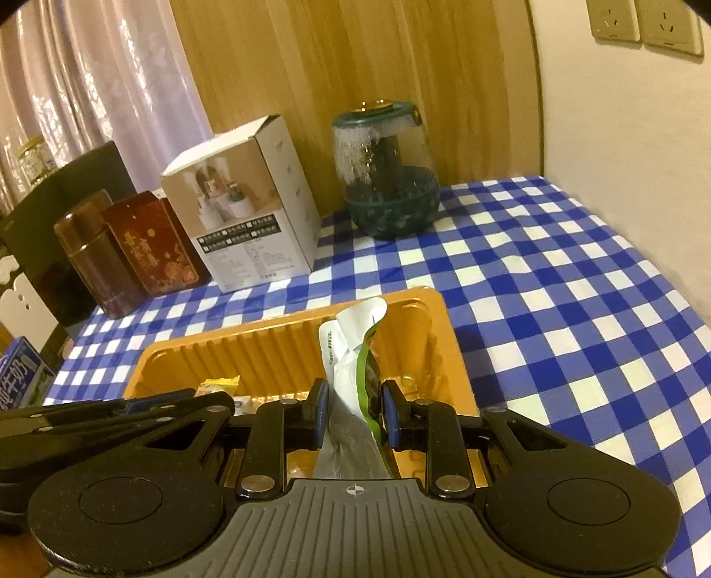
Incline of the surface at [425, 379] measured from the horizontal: 76 degrees
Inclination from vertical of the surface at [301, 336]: 15 degrees
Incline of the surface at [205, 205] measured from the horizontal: 90 degrees
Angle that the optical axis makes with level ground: 38 degrees
